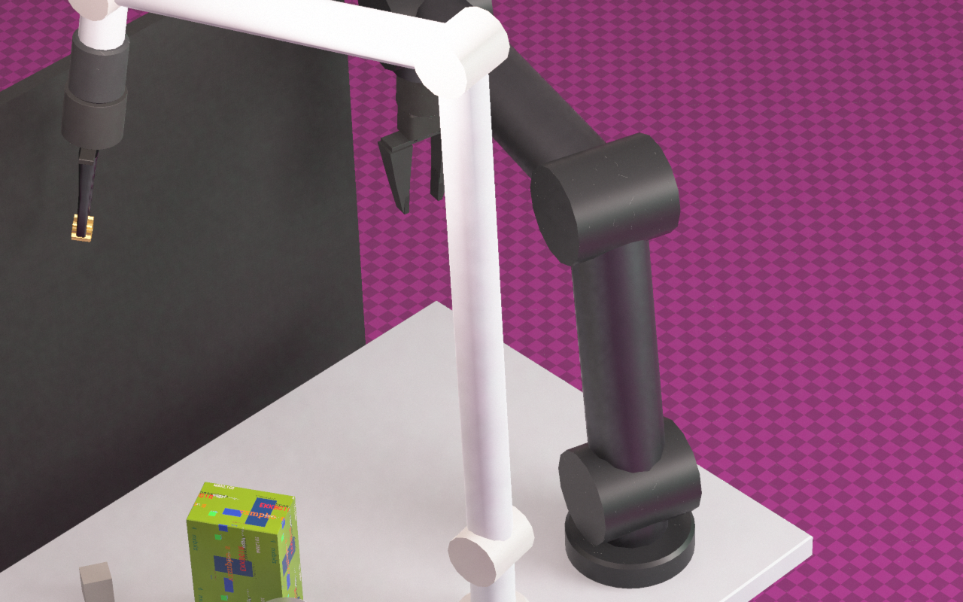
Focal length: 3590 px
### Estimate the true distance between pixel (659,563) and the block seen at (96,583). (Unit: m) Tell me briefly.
Pixel (659,563) and the block seen at (96,583) sit about 0.59 meters from each other.

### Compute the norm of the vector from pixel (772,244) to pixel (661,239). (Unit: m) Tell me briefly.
Measured point to point, pixel (772,244) and pixel (661,239) are 0.17 meters apart.

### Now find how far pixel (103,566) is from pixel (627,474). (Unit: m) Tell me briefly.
The vector from pixel (627,474) to pixel (103,566) has a length of 0.56 meters.

